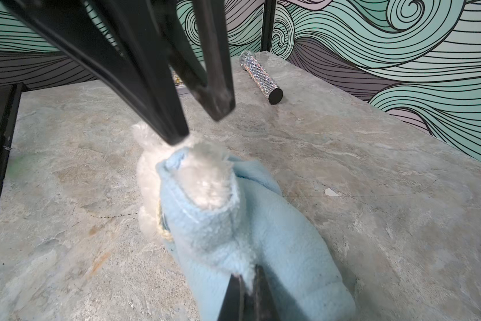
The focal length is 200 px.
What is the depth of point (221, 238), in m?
0.084
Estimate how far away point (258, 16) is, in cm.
69.7
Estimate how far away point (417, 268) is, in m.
0.228
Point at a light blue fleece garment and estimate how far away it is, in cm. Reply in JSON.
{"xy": [257, 230], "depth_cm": 10.3}
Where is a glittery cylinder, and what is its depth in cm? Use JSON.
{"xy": [250, 64], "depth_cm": 53.5}
